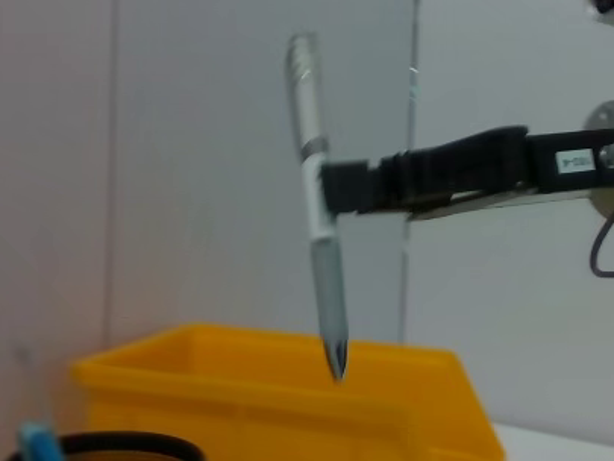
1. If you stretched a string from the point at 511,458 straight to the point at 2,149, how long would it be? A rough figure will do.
49 cm
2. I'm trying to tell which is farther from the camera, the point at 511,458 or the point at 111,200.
The point at 511,458 is farther.
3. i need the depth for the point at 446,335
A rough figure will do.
Somewhere near 90 cm.
